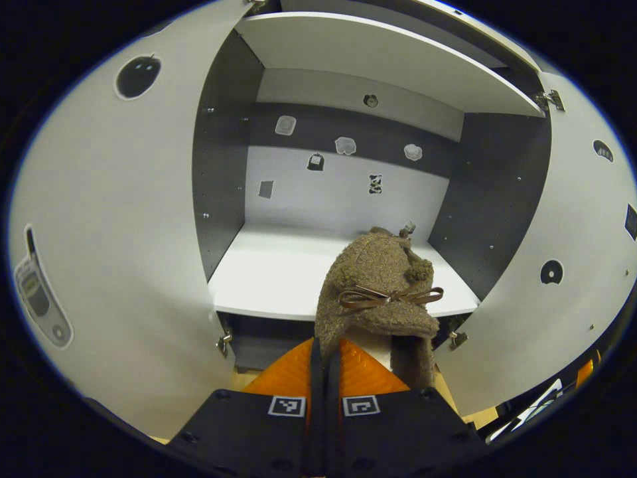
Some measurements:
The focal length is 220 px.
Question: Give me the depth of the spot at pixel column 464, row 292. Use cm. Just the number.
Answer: 36.9

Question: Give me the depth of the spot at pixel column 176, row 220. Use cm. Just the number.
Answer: 16.5

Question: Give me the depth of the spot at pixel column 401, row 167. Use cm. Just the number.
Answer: 45.5

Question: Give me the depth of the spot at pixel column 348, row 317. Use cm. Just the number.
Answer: 12.2

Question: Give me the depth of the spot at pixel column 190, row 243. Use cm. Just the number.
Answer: 19.9

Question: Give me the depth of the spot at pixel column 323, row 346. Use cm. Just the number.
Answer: 11.6

